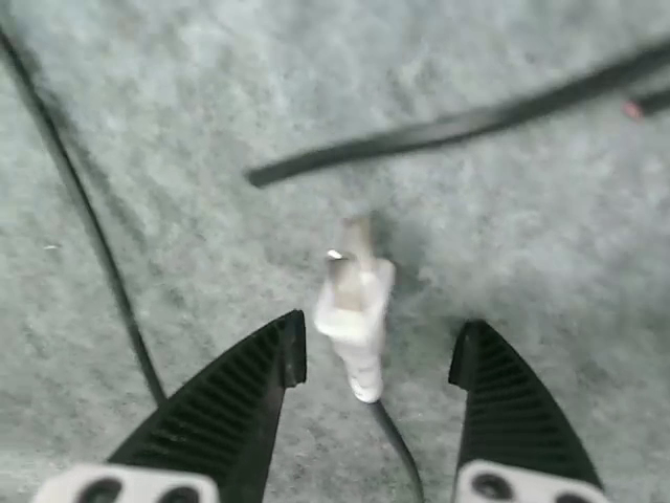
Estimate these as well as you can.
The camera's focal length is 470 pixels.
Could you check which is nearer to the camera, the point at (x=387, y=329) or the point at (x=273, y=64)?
the point at (x=273, y=64)

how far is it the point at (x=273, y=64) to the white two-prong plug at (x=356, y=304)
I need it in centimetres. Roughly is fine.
~6 cm

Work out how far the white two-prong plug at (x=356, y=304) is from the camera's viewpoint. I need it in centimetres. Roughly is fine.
~11 cm

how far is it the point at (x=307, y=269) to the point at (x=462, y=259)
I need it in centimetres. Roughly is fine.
~4 cm

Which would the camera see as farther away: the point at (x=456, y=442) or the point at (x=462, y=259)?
the point at (x=456, y=442)

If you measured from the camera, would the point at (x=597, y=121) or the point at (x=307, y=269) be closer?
the point at (x=597, y=121)

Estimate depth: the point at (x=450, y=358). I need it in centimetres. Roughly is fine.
~13 cm

